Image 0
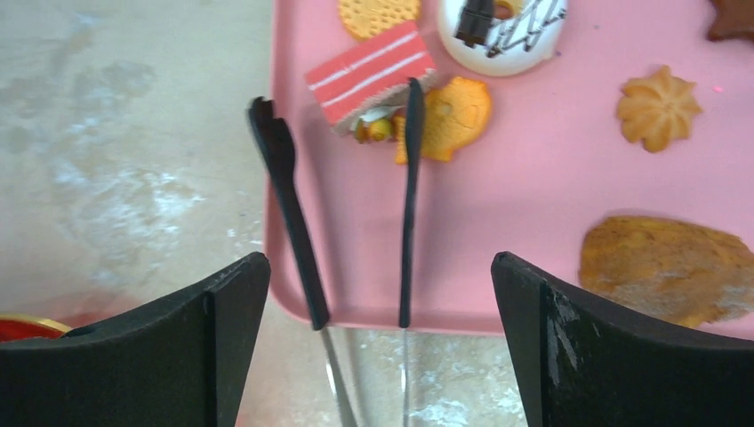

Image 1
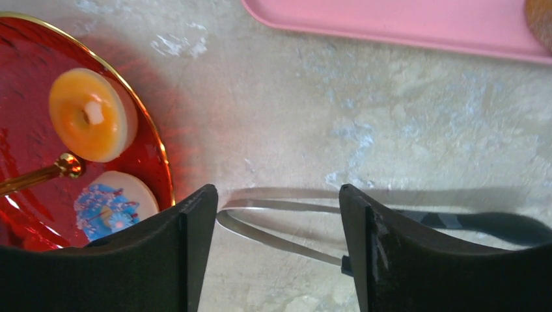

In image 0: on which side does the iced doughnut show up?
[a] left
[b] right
b
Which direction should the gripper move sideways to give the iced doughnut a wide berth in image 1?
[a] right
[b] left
a
